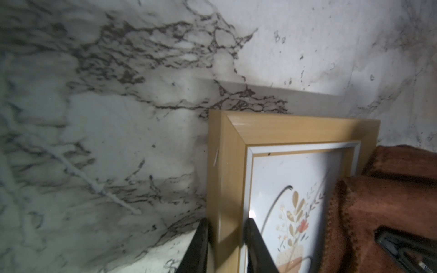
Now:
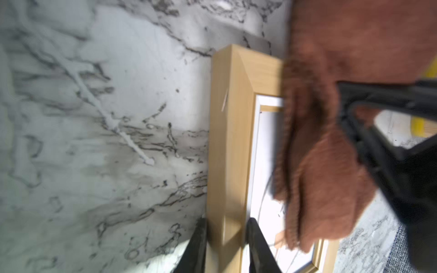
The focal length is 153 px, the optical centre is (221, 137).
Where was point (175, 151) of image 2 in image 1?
[159, 198]
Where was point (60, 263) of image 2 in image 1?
out of view
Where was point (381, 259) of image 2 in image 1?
hidden
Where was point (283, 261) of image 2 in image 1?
out of view
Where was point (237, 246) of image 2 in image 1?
on the gripper
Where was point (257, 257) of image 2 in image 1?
on the gripper
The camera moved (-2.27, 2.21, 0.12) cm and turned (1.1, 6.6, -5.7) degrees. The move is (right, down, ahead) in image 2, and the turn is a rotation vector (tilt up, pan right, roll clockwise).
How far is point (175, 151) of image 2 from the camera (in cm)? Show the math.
Same point in image 1: (159, 198)
Lens distortion: small
Without the rotation = (159, 198) rotated by (-1.1, -6.6, 5.7) degrees = (130, 197)
Disparity in y = 197 - 151 = 46 px
Pixels from centre = 197 - 137 = 60 px
Depth = (focal length · move down - pixels from centre · move ahead) / disparity = (153 · 2.21 - 60 · 0.12) / 46 = (338.13 - 7.2) / 46 = 330.93 / 46 = 7.2 cm
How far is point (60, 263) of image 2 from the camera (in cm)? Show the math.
Same point in image 1: out of view, so can't triangulate
Estimated depth ≈ 6.3 cm
